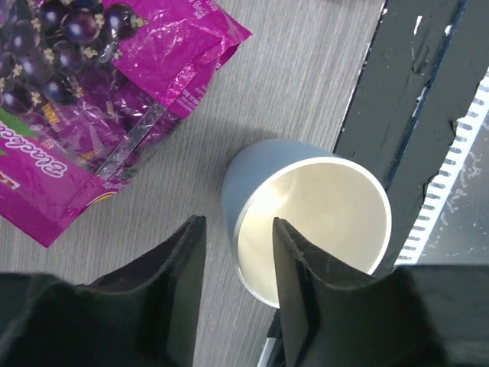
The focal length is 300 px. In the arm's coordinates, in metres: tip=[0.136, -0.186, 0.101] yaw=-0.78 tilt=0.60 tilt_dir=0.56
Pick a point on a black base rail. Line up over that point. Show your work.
Black base rail: at (412, 92)
Where the gripper would land: (236, 217)
Gap right in the image ~ 0.156 m
Gap up in the image ~ 0.064 m
Image right, in the arm's axes = (cos(yaw), sin(yaw)) = (cos(-0.78), sin(-0.78)) = (0.711, -0.703)
Image up, in the arm's axes = (-sin(yaw), cos(yaw)) = (0.703, 0.711)
Move = gap right * image right + gap up * image up = 0.156 * (0.711, -0.703) + 0.064 * (0.703, 0.711) = (0.156, -0.064) m
Goal = tip + move = (0.136, -0.186) + (0.156, -0.064) = (0.292, -0.250) m
Length of the move = sqrt(0.156**2 + (-0.064)**2) = 0.169 m
Lined up already (within 0.02 m)? 0.169 >= 0.02, so no
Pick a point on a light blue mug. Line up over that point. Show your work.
Light blue mug: at (313, 214)
Where the gripper would land: (236, 217)
Gap right in the image ~ 0.063 m
Gap up in the image ~ -0.021 m
Image right, in the arm's axes = (cos(yaw), sin(yaw)) = (cos(-0.78), sin(-0.78)) = (0.711, -0.703)
Image up, in the arm's axes = (-sin(yaw), cos(yaw)) = (0.703, 0.711)
Move = gap right * image right + gap up * image up = 0.063 * (0.711, -0.703) + (-0.021) * (0.703, 0.711) = (0.030, -0.059) m
Goal = tip + move = (0.136, -0.186) + (0.030, -0.059) = (0.166, -0.245) m
Length of the move = sqrt(0.030**2 + (-0.059)**2) = 0.066 m
Lined up already (within 0.02 m)? 0.066 >= 0.02, so no
